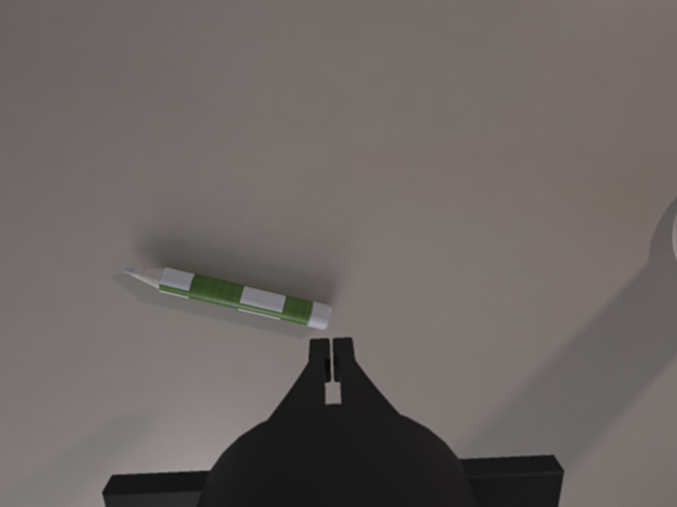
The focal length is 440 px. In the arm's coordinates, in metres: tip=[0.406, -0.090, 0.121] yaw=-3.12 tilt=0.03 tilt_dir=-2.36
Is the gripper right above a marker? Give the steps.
Marker: pixel (235, 296)
Where the gripper would land: (325, 275)
Offset right in the picture ≈ -0.049 m
Offset up in the picture ≈ -0.005 m
Picture right, in the arm's axes = (cos(yaw), sin(yaw)) = (cos(-3.12), sin(-3.12)) = (-1.000, -0.022)
Picture up, in the arm's axes = (-sin(yaw), cos(yaw)) = (0.022, -1.000)
Move = offset right · picture right + offset up · picture up = -0.049 · (-1.000, -0.022) + (-0.005) · (0.022, -1.000) = (0.049, 0.006) m
Goal = tip + move = (0.406, -0.090) + (0.049, 0.006) = (0.455, -0.084) m
Length of the move = √(0.049² + 0.006²) = 0.049 m
Lined up (within 0.02 m)? 0.049 ≥ 0.02, so no
